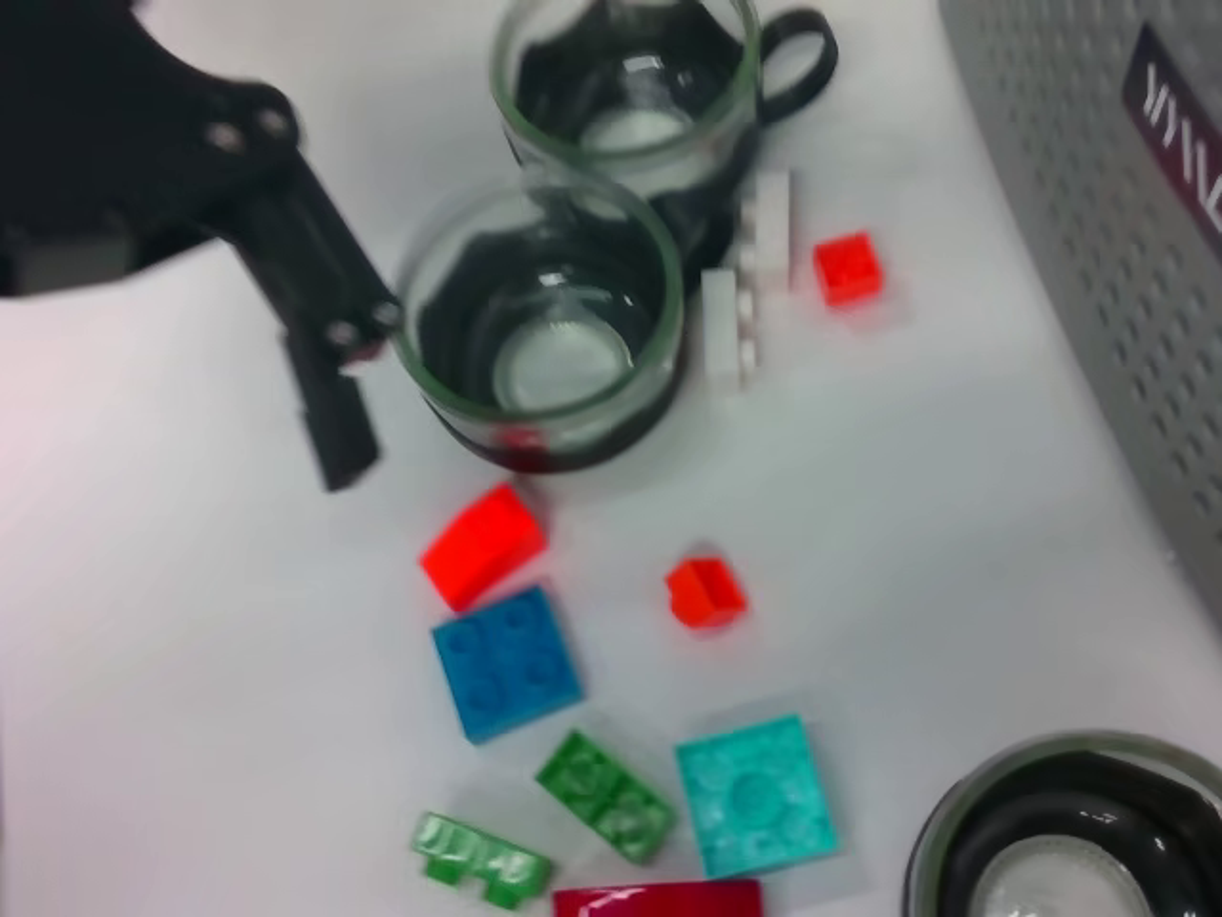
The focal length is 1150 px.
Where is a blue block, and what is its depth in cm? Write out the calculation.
Position in the image: (506, 663)
Opposite edges: (483, 607), (527, 721)
Size in pixels = √((527 - 483)² + (721 - 607)²) = 122 px
Real size ≈ 3.1 cm
Depth = focal length · real size / size in pixels = 1150 · 3.1 / 122 = 29.2 cm
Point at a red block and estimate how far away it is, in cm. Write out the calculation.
Position in the image: (493, 535)
Opposite edges: (436, 583), (527, 510)
Size in pixels = √((527 - 436)² + (583 - 510)²) = 117 px
Real size ≈ 3.0 cm
Depth = focal length · real size / size in pixels = 1150 · 3.0 / 117 = 29.5 cm
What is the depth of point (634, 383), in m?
0.283
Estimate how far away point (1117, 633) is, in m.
0.283
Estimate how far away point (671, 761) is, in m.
0.285
